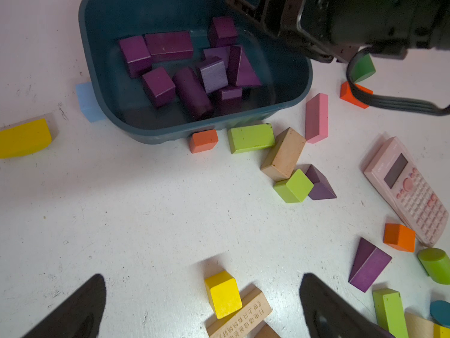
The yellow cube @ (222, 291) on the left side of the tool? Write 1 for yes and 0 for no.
0
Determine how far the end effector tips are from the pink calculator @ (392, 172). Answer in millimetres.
From the end effector fingertips to the pink calculator @ (392, 172) it is 353 mm.
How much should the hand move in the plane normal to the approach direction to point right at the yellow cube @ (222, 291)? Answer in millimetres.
Aligning the claw with the yellow cube @ (222, 291) in the gripper frame takes 21 mm right and 108 mm down.
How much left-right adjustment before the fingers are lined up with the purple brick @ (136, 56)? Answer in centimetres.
To line the gripper up with the purple brick @ (136, 56), it needs to move 7.5 cm left.
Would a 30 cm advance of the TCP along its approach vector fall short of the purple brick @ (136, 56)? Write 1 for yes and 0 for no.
0
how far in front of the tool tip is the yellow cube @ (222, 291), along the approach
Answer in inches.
To be level with the yellow cube @ (222, 291), the gripper must still advance 2.8 in.
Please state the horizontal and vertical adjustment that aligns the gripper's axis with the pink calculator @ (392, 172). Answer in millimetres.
To line the gripper up with the pink calculator @ (392, 172) in its own frame, it should move 284 mm right and 47 mm down.
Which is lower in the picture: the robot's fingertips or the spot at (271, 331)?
The spot at (271, 331) is lower in the picture.
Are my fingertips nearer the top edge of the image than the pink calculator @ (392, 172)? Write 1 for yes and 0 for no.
0.
